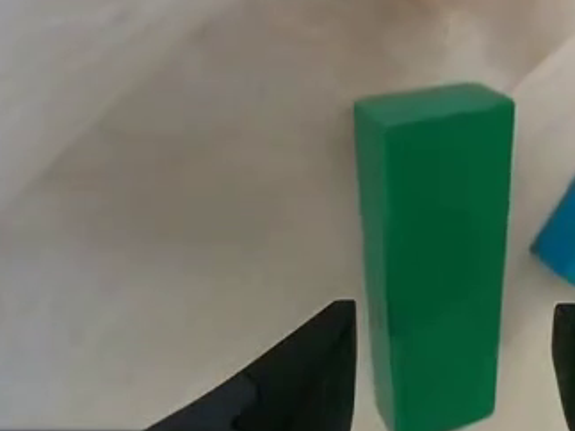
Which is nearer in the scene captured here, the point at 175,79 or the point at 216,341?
the point at 175,79

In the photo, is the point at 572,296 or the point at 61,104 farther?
the point at 572,296

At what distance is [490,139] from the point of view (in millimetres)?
91

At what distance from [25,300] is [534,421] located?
0.14 m

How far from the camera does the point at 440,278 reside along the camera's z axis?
0.10 meters

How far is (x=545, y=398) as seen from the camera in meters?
0.16

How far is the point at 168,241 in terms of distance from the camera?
0.11 m

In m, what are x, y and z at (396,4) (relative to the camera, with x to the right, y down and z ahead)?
(0.019, -0.037, 0.100)

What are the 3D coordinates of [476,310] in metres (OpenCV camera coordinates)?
(0.036, 0.018, 0.105)

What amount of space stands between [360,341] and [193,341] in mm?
36

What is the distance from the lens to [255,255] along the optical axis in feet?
0.38

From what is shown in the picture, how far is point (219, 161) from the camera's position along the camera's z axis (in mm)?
105

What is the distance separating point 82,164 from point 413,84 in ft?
0.19

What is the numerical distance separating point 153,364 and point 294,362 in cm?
5.1

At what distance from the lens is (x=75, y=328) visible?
0.370ft

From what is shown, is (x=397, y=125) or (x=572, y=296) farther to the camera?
(x=572, y=296)

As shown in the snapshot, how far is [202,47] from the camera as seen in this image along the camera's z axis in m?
0.10

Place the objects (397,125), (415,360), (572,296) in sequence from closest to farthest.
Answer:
(397,125) < (415,360) < (572,296)

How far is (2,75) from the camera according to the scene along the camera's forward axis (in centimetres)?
9.1

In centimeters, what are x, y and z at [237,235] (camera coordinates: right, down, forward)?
(-0.9, 0.4, 11.2)

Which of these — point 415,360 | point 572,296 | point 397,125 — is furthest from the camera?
point 572,296

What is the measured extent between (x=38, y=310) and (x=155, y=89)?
0.04 metres
